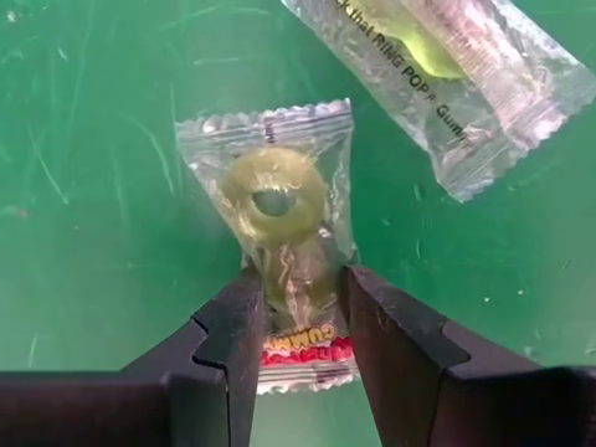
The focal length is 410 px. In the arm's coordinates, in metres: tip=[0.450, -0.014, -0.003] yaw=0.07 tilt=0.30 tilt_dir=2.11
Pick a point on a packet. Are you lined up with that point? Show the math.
Packet: pixel (474, 81)
Going straight down, the gripper lands at: (314, 289)
Gap right in the image ≈ 0.038 m
Gap up in the image ≈ 0.052 m
Image right, in the arm's axes = (cos(yaw), sin(yaw)) = (cos(0.07), sin(0.07)) = (0.998, 0.070)
Image up, in the arm's axes = (-sin(yaw), cos(yaw)) = (-0.070, 0.998)
Move = gap right · image right + gap up · image up = 0.038 · (0.998, 0.070) + 0.052 · (-0.070, 0.998) = (0.034, 0.055) m
Target = tip + move = (0.450, -0.014) + (0.034, 0.055) = (0.484, 0.041) m
Distance to move = √(0.034² + 0.055²) = 0.065 m
Lined up (within 0.02 m)? 0.065 ≥ 0.02, so no
